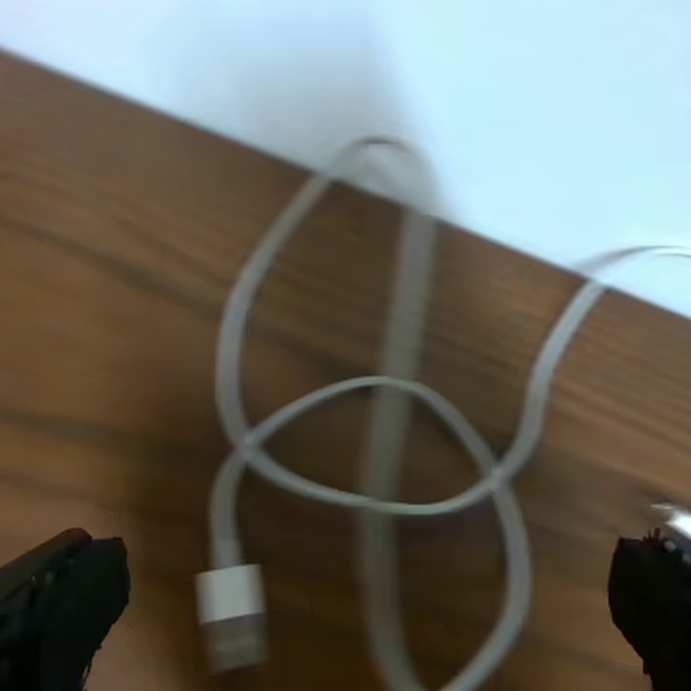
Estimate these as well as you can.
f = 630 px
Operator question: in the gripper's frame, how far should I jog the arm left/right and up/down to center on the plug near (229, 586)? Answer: Shift 41 mm left and 71 mm down.
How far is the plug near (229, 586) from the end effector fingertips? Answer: Distance is 102 mm.
